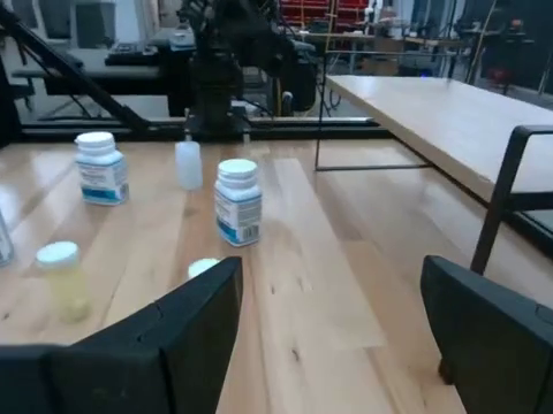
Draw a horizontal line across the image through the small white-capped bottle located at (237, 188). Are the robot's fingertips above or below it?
below
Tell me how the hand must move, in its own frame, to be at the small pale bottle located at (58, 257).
18.8 cm left, then 7.2 cm down, then 14.5 cm forward
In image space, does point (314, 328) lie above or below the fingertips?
below
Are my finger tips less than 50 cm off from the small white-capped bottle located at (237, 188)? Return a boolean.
true
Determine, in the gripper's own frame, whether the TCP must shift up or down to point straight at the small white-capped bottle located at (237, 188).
down
